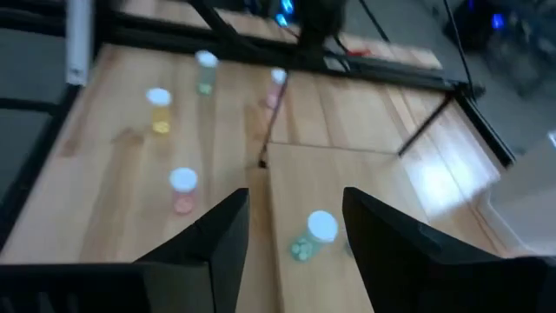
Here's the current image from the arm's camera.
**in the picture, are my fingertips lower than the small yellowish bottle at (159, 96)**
yes

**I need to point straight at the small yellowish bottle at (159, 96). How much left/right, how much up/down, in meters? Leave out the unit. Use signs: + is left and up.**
(0.154, 0.000)

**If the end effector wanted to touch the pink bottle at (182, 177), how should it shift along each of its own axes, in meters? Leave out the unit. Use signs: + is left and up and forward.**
(0.103, -0.064, 0.158)

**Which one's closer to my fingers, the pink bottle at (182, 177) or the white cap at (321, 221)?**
white cap

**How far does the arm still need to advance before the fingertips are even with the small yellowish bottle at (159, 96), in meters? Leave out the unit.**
0.251

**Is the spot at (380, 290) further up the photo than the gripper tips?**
no

